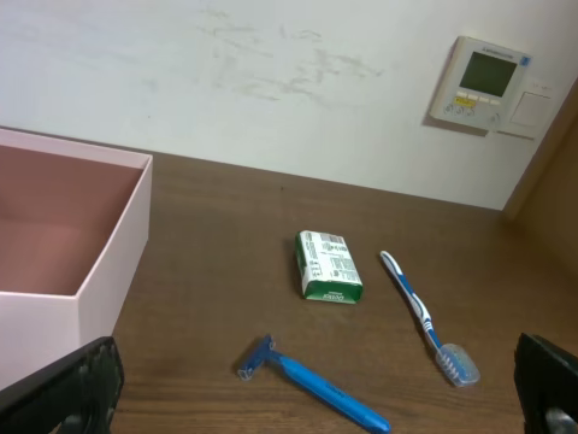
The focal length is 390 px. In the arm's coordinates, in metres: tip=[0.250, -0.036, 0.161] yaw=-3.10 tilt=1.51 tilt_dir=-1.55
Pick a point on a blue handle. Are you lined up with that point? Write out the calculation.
Blue handle: pixel (300, 374)
Spot straight below the gripper: below the picture
Error right in the picture ≈ 0.035 m
Error up in the picture ≈ 0.132 m
Picture right, in the arm's axes = (cos(yaw), sin(yaw)) = (cos(-3.10), sin(-3.10)) = (-0.999, -0.042)
Picture up, in the arm's axes = (-sin(yaw), cos(yaw)) = (0.042, -0.999)
Move = error right × picture right + error up × picture up = 0.035 × (-0.999, -0.042) + 0.132 × (0.042, -0.999) = (-0.029, -0.133) m
New position = tip + move = (0.250, -0.036) + (-0.029, -0.133) = (0.221, -0.169) m
Distance to move = √((-0.029)² + (-0.133)²) = 0.136 m
Lined up (within 0.02 m)? 0.136 ≥ 0.02, so no
